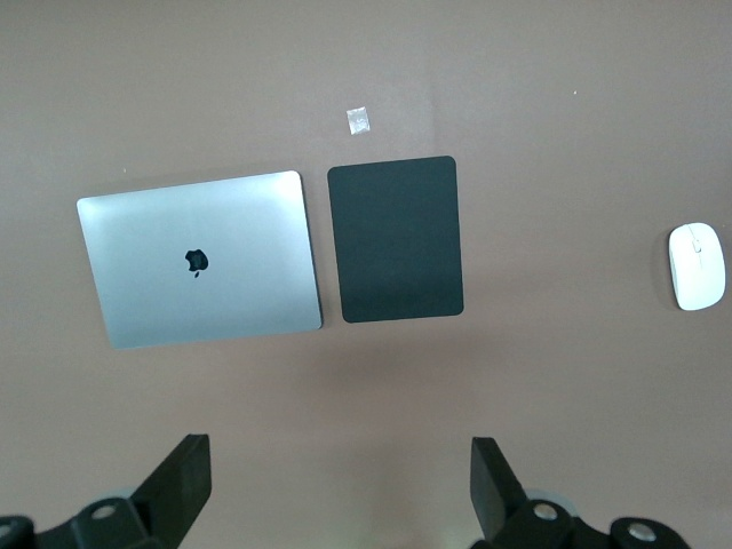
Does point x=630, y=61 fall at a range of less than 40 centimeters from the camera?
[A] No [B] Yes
A

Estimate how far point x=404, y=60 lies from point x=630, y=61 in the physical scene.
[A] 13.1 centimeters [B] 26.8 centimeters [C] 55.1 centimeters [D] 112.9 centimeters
B

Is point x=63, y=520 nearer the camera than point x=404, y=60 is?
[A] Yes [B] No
B

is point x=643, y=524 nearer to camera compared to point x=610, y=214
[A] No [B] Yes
B

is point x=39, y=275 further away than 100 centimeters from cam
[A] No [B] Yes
A

